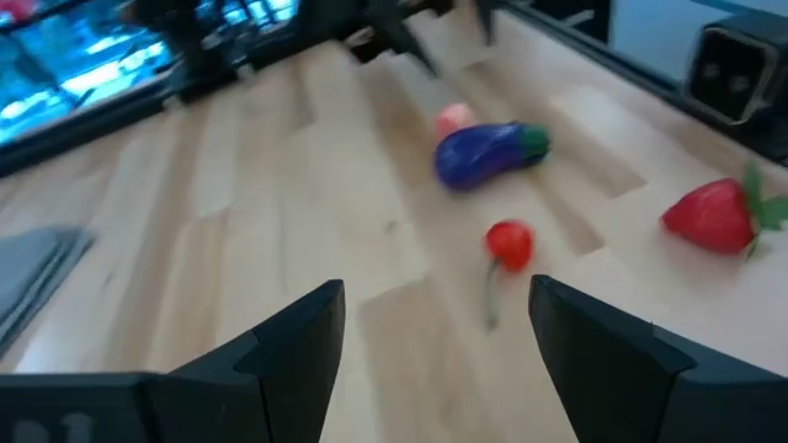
Q: how much left or right till im lined up with the strawberry near x=720, y=215
I need it in mm. Just the number. Use signs: + is right.
A: 132
Q: The red cherry sideways from the fingers: how far in mm? Just the number. Positive means right.
A: 47
Q: How much distance separates the camera from the red cherry in mm? Just the number.
A: 204
Q: Would the hand remain short of the strawberry near x=720, y=215 following a 150 mm forward move along its axis? Return a boolean.
A: False
